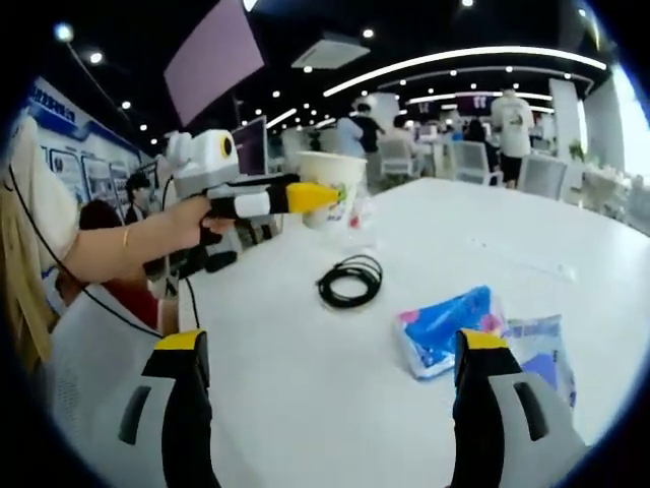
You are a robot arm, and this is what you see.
the point at (398, 344) distance to camera:
23.9 centimeters
the point at (197, 170) vs the point at (201, 287) nearer:
the point at (197, 170)
the point at (418, 233) distance to camera:
49.6 centimeters
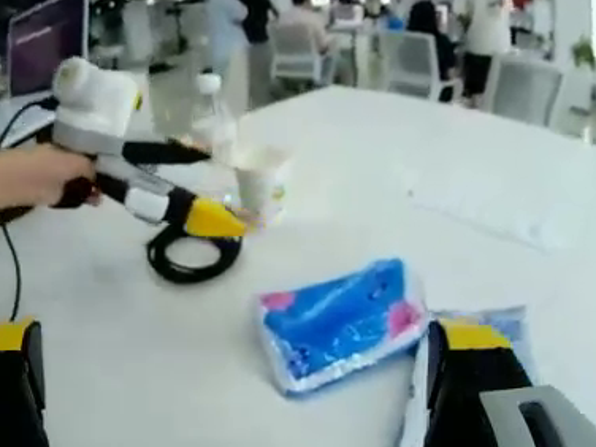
the point at (409, 260) distance to camera:
35.6 centimeters
the point at (492, 83) vs the point at (320, 173) nearer:
the point at (320, 173)
the point at (13, 319) distance to camera:
25.4 centimeters
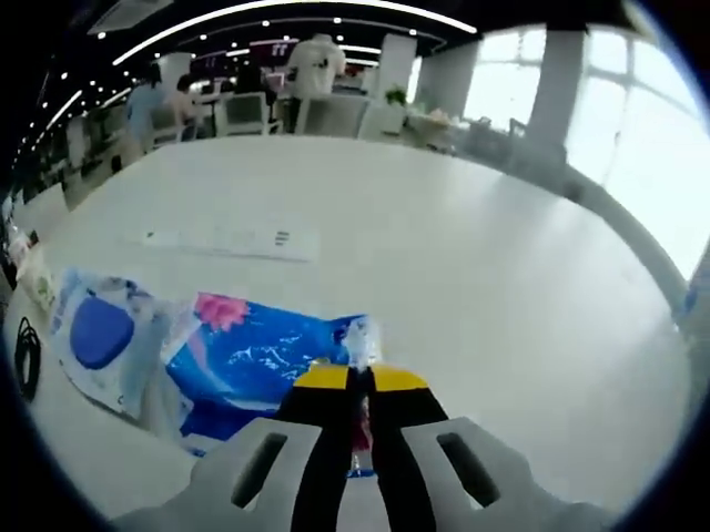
the point at (428, 338) distance to camera:
17.7 centimeters
the point at (311, 303) vs the point at (394, 70) nearer:
the point at (311, 303)
the point at (335, 266) distance to camera:
22.8 centimeters
